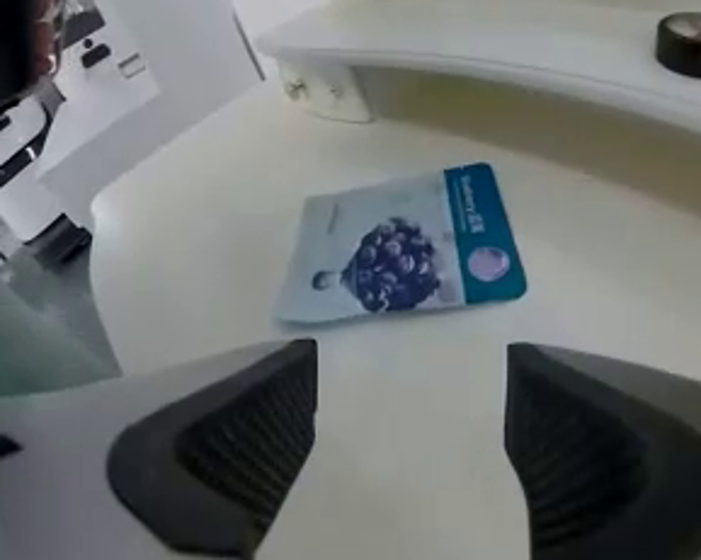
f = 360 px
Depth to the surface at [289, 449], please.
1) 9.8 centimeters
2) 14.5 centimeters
1)

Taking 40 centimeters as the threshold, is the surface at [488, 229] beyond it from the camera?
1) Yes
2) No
2)

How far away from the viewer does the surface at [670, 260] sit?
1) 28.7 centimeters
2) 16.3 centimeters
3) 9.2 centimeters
2)

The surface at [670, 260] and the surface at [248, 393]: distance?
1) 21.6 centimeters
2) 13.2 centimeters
1)

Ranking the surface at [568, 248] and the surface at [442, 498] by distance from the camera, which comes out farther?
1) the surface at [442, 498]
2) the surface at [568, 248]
2)

